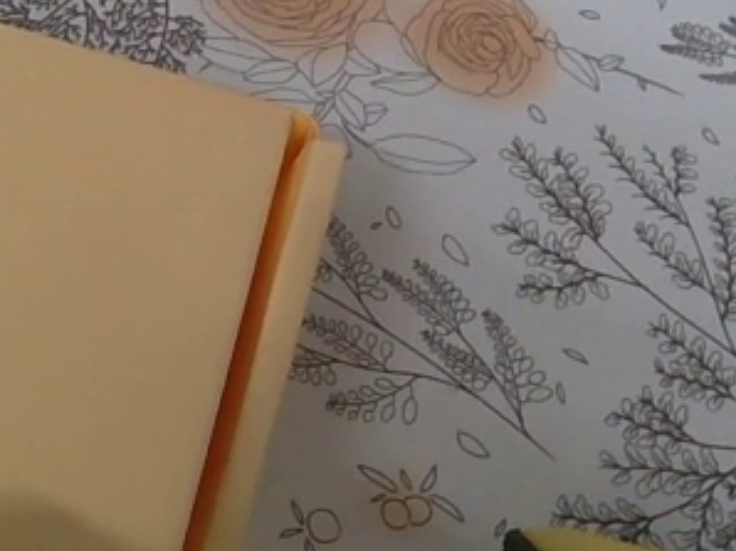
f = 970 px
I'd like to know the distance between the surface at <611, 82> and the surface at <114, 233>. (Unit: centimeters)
Somewhere around 13 centimeters.
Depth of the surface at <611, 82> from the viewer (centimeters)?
It's 21 centimeters away.
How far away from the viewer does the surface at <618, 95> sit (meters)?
Around 0.21 meters.
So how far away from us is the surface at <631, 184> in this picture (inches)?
Somewhere near 8 inches.
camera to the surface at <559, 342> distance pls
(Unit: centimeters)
The depth is 19 centimeters.
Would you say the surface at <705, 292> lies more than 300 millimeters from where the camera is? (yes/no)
no
